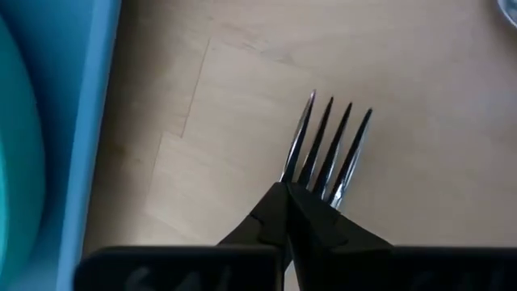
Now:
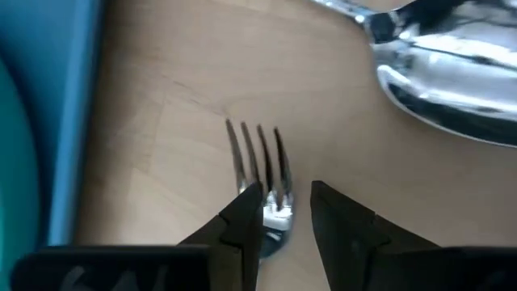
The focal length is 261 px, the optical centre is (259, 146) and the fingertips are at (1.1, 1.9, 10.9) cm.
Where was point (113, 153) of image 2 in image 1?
[138, 113]
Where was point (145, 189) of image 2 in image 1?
[177, 156]
